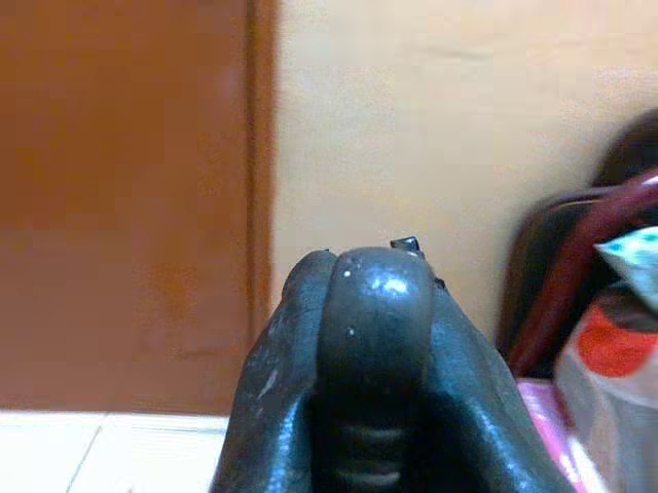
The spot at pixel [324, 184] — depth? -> 67.8 cm
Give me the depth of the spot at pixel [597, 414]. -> 57.0 cm
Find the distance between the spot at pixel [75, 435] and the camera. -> 89.7 cm
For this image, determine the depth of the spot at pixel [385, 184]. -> 67.7 cm
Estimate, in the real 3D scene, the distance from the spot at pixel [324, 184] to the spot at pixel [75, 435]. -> 77.7 cm
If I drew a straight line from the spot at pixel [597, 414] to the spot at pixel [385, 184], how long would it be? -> 44.5 cm
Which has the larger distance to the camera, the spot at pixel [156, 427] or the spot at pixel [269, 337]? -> the spot at pixel [156, 427]
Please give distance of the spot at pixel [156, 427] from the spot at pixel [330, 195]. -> 67.3 cm
